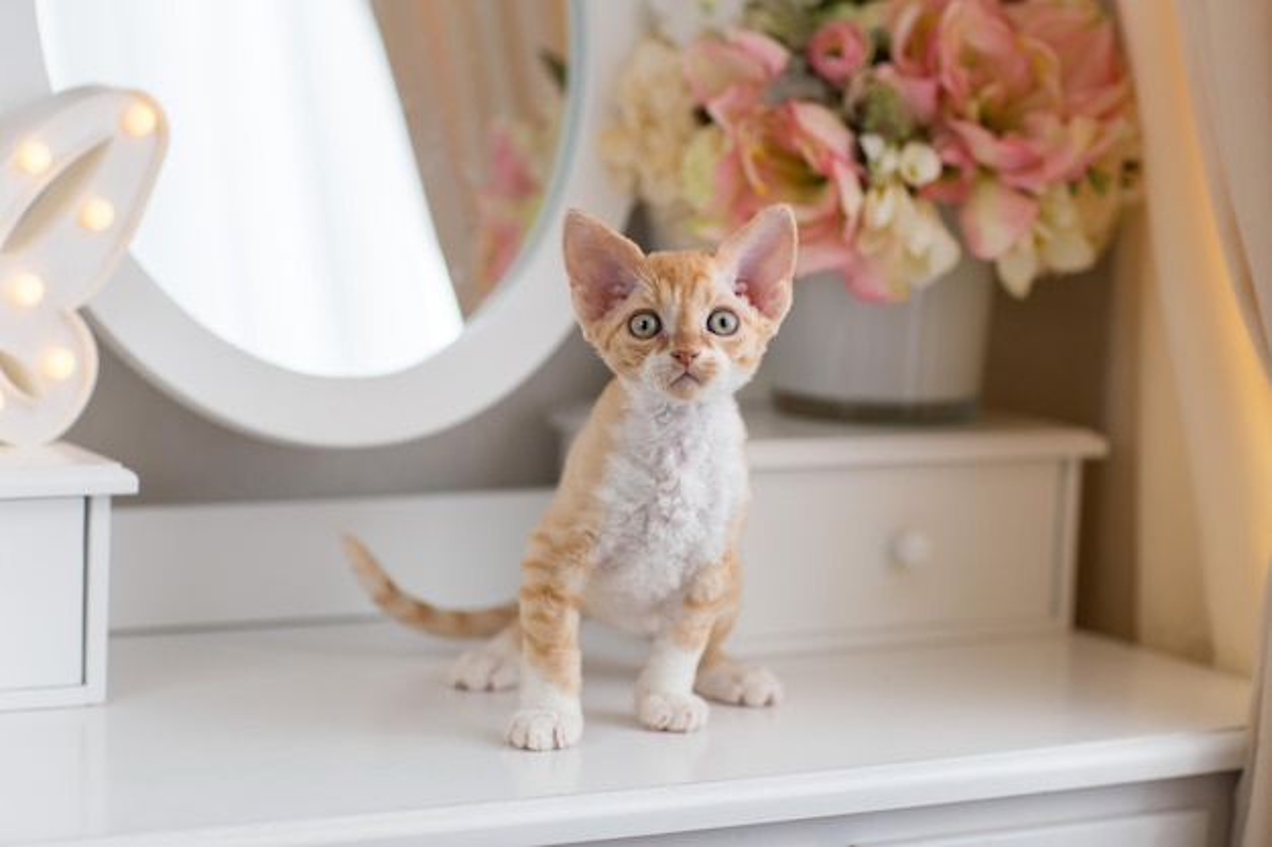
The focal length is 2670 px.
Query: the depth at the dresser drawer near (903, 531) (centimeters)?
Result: 146.4 cm
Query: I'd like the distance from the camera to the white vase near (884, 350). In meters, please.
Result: 1.480 m
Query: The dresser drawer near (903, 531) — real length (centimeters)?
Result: 28.4 cm
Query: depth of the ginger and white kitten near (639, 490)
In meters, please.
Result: 1.232 m
